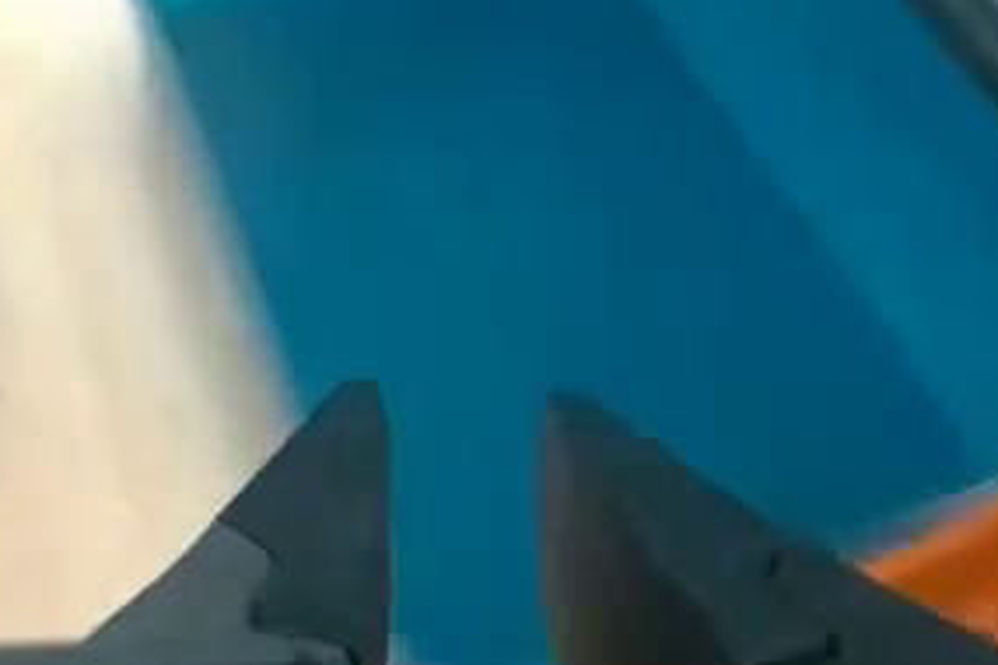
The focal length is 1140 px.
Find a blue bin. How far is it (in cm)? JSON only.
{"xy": [625, 145], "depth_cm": 34.9}
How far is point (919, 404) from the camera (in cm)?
30.1
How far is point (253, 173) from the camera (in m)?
0.335
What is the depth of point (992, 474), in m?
0.279
